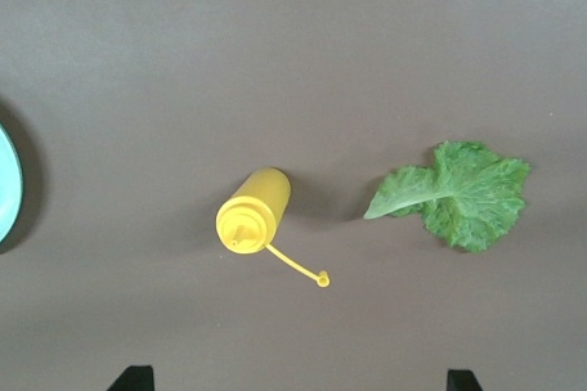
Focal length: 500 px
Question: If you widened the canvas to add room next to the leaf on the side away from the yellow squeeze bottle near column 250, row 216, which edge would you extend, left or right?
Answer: right

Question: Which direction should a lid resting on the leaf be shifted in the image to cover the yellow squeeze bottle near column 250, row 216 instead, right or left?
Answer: left

